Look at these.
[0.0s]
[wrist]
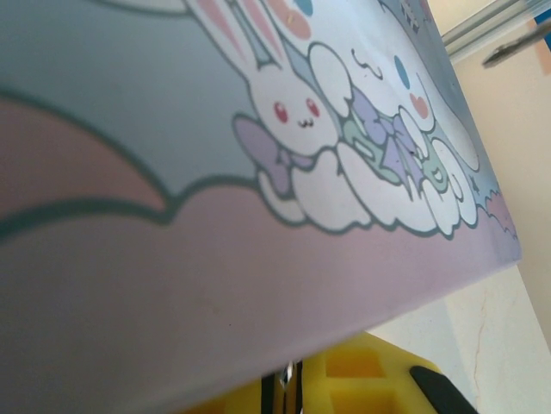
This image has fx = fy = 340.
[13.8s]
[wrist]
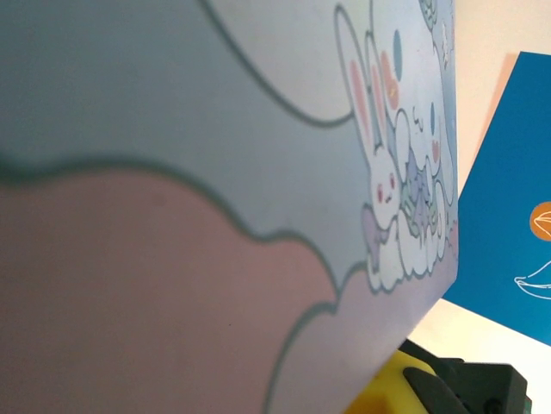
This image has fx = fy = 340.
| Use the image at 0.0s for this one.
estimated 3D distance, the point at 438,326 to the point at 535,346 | 25 cm |
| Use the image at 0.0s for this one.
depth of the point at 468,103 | 55 cm |
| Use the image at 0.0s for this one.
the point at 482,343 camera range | 26 cm |
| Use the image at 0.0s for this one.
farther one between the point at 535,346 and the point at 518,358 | the point at 535,346 |
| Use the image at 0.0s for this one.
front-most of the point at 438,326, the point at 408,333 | the point at 408,333 |
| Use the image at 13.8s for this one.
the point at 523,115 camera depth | 52 cm |
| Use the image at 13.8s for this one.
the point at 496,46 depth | 53 cm |
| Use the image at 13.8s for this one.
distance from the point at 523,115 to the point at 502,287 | 28 cm |
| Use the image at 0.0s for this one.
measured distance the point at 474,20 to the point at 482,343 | 51 cm |
